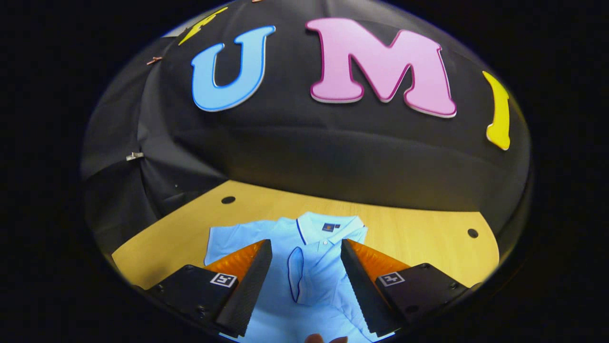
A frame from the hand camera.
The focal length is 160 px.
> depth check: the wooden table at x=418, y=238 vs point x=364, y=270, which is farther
The wooden table at x=418, y=238 is deeper.
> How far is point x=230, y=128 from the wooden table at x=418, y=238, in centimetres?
Just about 62.6 centimetres.
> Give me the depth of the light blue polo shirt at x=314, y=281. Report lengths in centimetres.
The depth is 20.2 centimetres.
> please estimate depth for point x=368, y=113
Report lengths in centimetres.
28.0 centimetres, roughly.
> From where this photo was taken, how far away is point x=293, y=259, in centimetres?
Estimated at 25.5 centimetres.
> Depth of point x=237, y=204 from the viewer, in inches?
About 17.8 inches.
